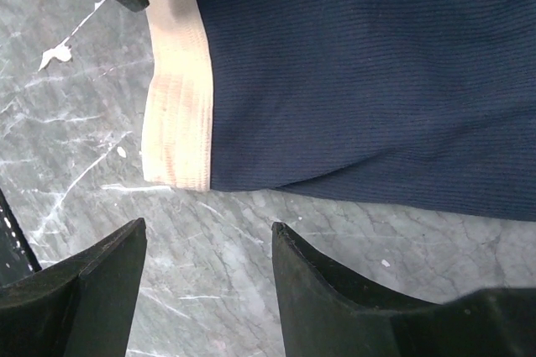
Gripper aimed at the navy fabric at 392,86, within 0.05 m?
no
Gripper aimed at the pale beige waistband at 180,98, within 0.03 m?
yes
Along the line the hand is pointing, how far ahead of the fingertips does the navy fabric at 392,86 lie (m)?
0.055 m
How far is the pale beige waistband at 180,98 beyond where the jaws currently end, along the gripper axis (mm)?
74 mm
